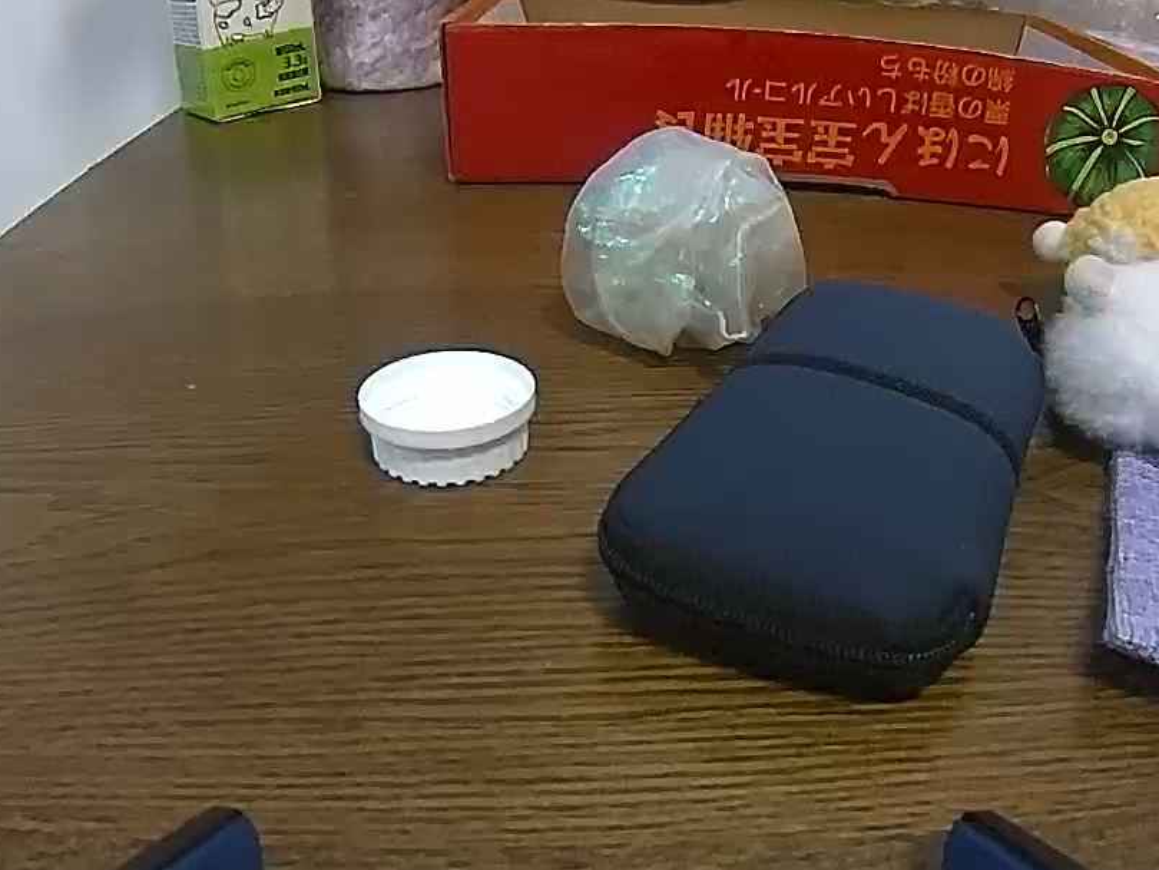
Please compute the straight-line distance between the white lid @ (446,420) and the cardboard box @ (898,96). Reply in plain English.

The actual distance between the white lid @ (446,420) and the cardboard box @ (898,96) is close to 28.7 centimeters.

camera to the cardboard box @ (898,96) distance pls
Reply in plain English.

The camera sees the cardboard box @ (898,96) at a depth of 41.0 centimeters.

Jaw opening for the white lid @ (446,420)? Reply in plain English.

The width of the white lid @ (446,420) is 3.9 centimeters.

